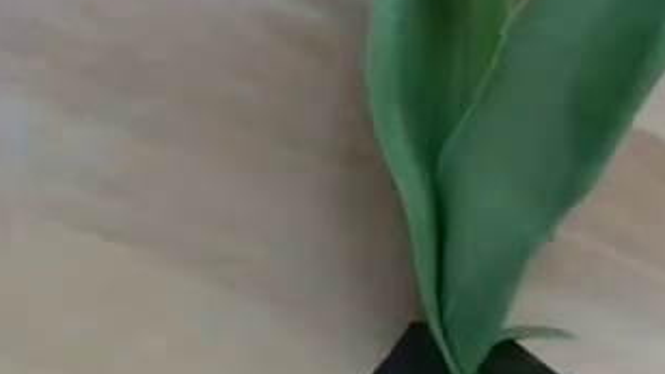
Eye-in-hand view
camera depth of the spot at column 132, row 83 = 9.6cm
range to the spot at column 551, row 68 = 9.0cm
the spot at column 150, row 29 depth estimate = 9.4cm
the spot at column 517, row 148 to the spot at column 476, row 334 straight line = 2.7cm
direct distance the spot at column 132, row 83–the spot at column 551, row 68 = 5.5cm
the spot at column 476, row 334 depth value = 9.7cm
the spot at column 517, row 148 depth from viewpoint = 9.3cm
